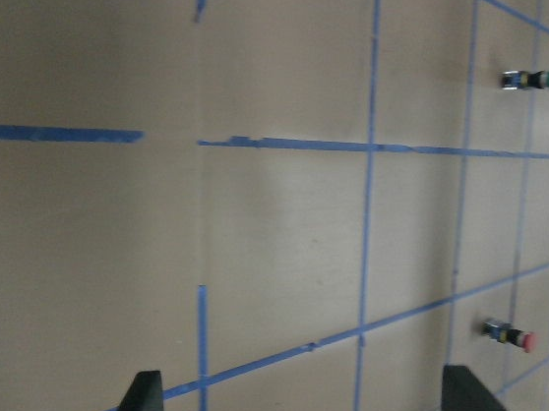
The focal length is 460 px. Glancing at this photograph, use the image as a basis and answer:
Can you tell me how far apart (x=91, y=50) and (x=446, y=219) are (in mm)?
430

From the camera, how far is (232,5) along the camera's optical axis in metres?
0.396

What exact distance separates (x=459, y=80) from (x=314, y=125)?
0.223m

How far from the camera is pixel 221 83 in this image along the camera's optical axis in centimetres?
40.0

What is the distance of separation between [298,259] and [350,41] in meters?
0.216

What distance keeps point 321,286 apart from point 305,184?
10.7cm

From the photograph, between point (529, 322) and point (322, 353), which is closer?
point (322, 353)

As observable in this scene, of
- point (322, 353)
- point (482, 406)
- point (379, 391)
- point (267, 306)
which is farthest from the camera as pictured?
point (379, 391)

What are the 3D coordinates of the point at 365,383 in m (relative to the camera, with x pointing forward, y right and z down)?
(0.508, 0.101, 0.199)

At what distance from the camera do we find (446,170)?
552 mm

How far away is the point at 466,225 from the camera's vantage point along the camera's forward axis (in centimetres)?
59.6

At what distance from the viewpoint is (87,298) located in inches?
15.29

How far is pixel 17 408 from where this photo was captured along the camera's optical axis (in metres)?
0.371

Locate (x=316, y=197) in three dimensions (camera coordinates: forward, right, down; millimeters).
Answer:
(449, 41, -8)

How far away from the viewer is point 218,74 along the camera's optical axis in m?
0.399

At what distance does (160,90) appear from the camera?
38.6 cm

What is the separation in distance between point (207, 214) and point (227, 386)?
0.167 meters

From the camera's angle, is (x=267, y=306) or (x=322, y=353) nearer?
(x=267, y=306)

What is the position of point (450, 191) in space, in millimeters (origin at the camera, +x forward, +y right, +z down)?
(561, 213, -17)

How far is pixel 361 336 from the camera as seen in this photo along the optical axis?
501 millimetres

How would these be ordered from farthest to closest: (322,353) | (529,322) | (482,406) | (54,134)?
(529,322)
(322,353)
(54,134)
(482,406)

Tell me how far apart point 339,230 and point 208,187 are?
14.7cm

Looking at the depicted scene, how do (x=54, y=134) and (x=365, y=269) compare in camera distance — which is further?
(x=365, y=269)
